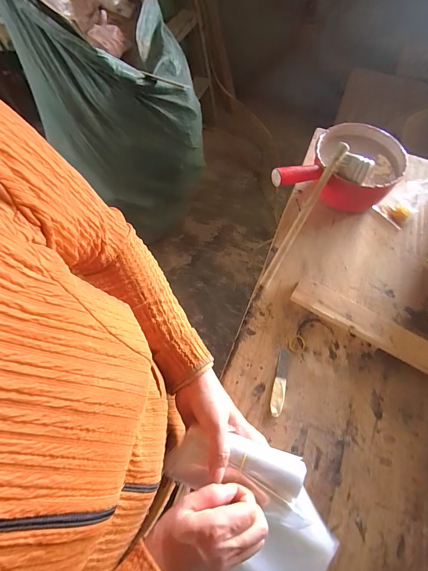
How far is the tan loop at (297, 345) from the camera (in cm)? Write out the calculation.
Edge pixels: (297, 334), (296, 352)
Actual size across the view ~ 3.1 cm
Apparent size = sqrt((297 - 296)**2 + (352 - 334)**2) = 18 px
Focal length ~ 290 px
Depth = focal length * actual size / apparent size = 290 * 3.1 / 18 = 49.9 cm
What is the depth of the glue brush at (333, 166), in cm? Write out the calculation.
Edge pixels: (349, 147), (261, 290)
Actual size across the view ~ 32.2 cm
Apparent size = sqrt((349 - 261)**2 + (290 - 147)**2) = 168 px
Depth = focal length * actual size / apparent size = 290 * 32.2 / 168 = 55.6 cm
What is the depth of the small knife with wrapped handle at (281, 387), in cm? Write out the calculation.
Edge pixels: (286, 347), (274, 417)
Actual size across the view ~ 11.8 cm
Apparent size = sqrt((286 - 274)**2 + (417 - 347)**2) = 71 px
Depth = focal length * actual size / apparent size = 290 * 11.8 / 71 = 48.2 cm
